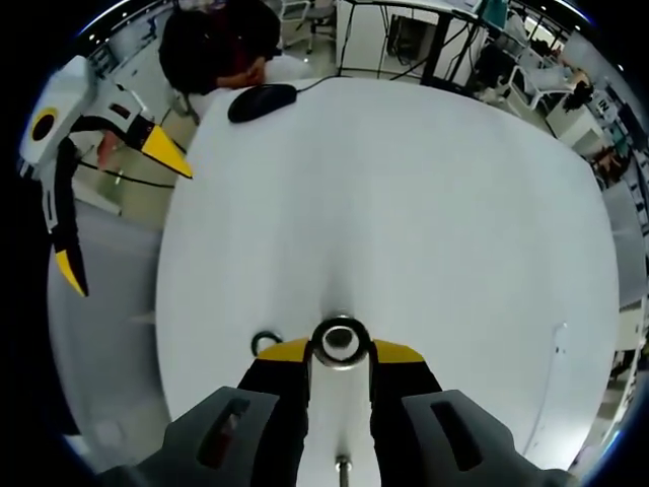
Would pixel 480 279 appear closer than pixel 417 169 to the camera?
Yes

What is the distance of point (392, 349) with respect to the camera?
92mm

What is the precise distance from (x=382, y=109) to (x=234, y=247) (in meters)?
0.273

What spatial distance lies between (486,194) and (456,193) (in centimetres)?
5.2

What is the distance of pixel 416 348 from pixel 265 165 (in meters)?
0.260

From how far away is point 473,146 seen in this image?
0.246 metres

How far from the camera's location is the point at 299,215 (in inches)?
8.62

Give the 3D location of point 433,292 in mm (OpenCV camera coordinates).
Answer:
(101, 44, 195)

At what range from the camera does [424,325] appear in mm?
187

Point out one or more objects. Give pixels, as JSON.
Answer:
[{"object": "ring", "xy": [340, 341]}]

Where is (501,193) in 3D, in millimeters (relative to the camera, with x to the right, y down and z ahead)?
(238, -77, 225)

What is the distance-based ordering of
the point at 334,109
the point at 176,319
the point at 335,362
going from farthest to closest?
the point at 334,109, the point at 176,319, the point at 335,362

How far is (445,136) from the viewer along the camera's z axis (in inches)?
9.80

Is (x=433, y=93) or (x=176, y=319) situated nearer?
(x=176, y=319)

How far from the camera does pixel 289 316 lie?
193 millimetres

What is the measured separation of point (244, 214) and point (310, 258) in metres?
0.089

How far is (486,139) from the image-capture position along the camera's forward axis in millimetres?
252

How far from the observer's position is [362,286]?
199 mm
